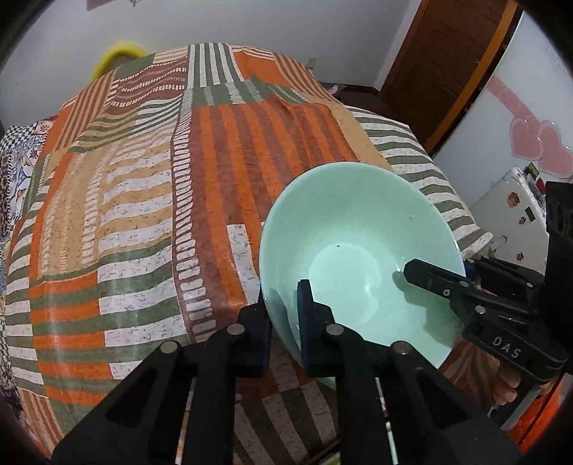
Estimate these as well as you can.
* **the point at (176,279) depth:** 5.0 inches
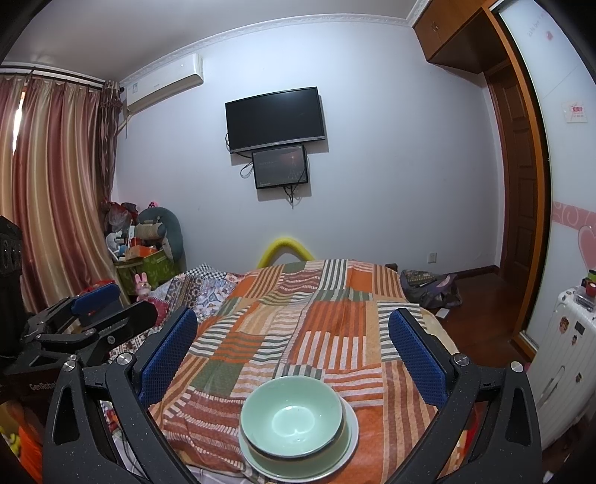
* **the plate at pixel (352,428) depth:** 10.6 inches
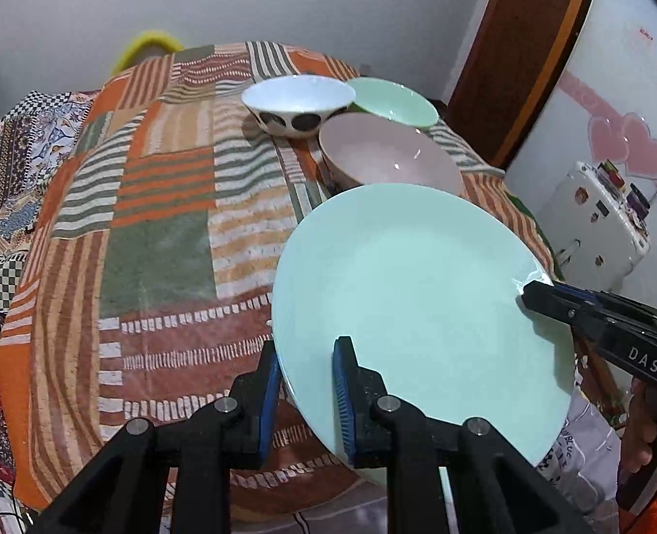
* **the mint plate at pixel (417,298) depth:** 5.9 inches
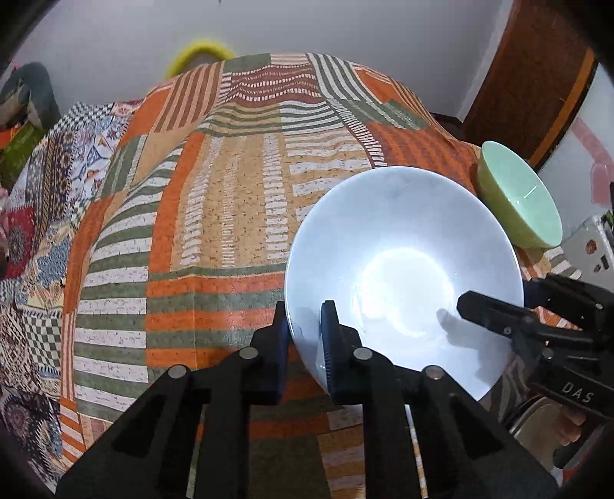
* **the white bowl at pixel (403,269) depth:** 6.1 inches
